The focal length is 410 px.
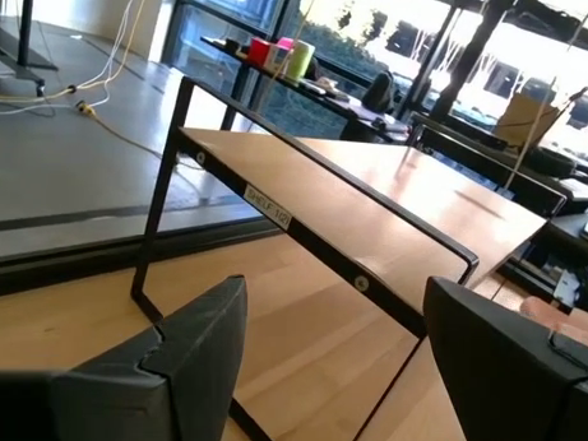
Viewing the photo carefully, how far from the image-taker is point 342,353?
1.198ft

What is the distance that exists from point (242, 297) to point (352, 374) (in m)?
0.280

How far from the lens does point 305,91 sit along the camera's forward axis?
89.03 inches

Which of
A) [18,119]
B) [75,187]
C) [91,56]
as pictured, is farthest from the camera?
[91,56]

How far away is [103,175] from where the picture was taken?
7.521 feet

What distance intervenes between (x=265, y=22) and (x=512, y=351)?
472.2 cm

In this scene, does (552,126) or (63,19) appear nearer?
(552,126)

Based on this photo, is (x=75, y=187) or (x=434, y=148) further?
(x=75, y=187)

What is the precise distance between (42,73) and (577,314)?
377.8 centimetres

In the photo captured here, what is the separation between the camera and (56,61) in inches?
139.41

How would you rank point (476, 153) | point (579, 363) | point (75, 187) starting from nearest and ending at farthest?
1. point (579, 363)
2. point (476, 153)
3. point (75, 187)

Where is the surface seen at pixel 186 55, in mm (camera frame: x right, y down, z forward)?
(-1261, -1942, 4833)

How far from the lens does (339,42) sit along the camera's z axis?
3644mm

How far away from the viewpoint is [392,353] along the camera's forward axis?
0.394 meters

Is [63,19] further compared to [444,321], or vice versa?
[63,19]

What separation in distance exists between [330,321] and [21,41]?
3464mm

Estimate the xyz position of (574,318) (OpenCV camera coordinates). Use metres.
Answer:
(0.385, 0.134, 0.564)

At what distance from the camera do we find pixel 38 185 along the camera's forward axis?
77.35 inches

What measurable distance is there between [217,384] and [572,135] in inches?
51.96

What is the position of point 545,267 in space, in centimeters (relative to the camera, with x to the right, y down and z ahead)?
(52.9, 9.8, 86.8)

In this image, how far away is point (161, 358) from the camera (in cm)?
6.3

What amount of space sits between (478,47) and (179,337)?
126.4 cm

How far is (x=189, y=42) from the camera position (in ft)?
15.721
